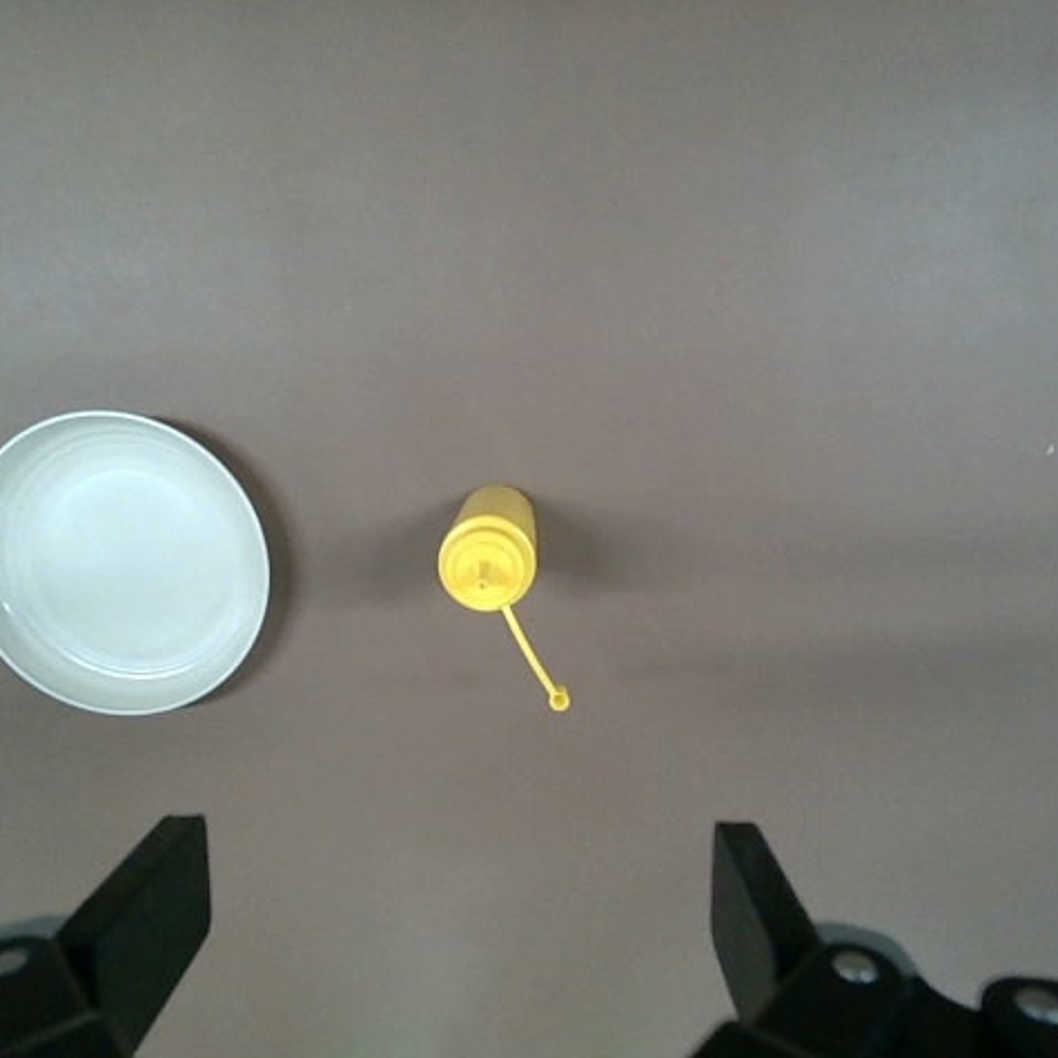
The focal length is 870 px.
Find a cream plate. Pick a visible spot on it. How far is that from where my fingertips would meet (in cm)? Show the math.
Where the fingertips would meet: pixel (467, 840), depth: about 16.4 cm
Cream plate: pixel (114, 578), depth: about 56.3 cm
Ahead = object depth - fingertip depth = 56.3 - 16.4 = 39.9 cm
Right of the fingertips: about -25.8 cm
Down from the fingertips: about -2.6 cm
Straight-line distance = sqrt(ahead^2 + right^2 + down^2) = sqrt(39.9^2 + (-25.8)^2 + (-2.6)^2) = 47.6 cm
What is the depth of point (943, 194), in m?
0.515
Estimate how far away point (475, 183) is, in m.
0.519
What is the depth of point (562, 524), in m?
0.557
